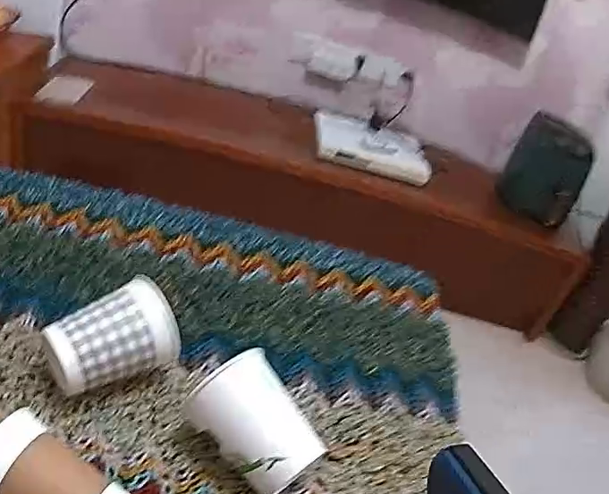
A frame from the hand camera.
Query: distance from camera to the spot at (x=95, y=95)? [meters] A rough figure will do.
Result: 1.44 m
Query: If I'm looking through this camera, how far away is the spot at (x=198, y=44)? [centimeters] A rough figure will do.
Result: 162 cm
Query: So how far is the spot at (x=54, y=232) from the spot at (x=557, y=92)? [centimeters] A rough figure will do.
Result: 169 cm
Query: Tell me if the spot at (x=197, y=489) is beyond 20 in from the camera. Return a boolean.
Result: false
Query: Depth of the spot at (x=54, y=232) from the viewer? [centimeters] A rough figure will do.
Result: 50 cm
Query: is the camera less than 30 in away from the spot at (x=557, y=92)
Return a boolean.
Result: false
